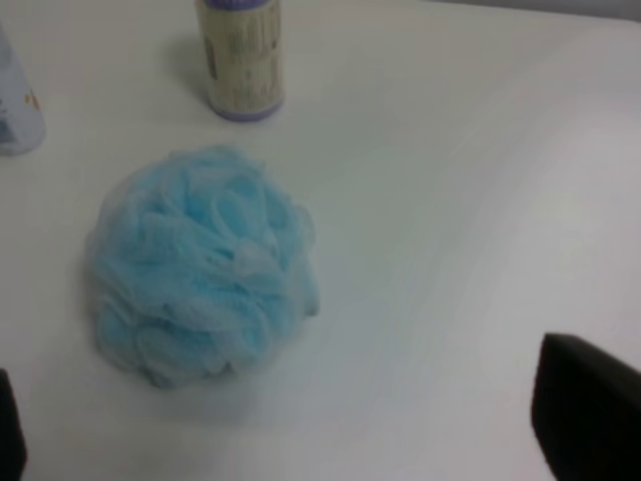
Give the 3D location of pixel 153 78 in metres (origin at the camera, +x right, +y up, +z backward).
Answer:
(-0.151, 0.153, -0.542)

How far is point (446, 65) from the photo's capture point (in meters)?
0.568

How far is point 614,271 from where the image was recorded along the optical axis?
443mm

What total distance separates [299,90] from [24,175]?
23.3 centimetres

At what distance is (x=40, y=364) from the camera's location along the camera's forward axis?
38.4cm

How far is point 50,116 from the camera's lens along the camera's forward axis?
510 mm

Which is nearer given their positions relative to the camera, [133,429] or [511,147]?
[133,429]

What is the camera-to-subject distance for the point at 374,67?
56.3cm

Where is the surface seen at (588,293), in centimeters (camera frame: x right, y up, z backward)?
(18.2, -2.8, -43.1)

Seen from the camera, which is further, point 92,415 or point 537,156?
point 537,156

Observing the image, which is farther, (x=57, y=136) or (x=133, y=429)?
(x=57, y=136)

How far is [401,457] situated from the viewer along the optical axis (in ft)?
1.181

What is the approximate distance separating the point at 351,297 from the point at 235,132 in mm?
181

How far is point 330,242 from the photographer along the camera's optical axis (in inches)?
17.61

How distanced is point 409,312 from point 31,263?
0.261 meters

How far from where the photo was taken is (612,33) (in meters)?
0.604

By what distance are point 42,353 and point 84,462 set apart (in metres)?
0.079

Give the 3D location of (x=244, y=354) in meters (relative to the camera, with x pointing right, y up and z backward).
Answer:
(-0.046, -0.057, -0.346)

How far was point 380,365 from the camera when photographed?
15.47 inches

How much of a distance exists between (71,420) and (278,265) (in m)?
0.154
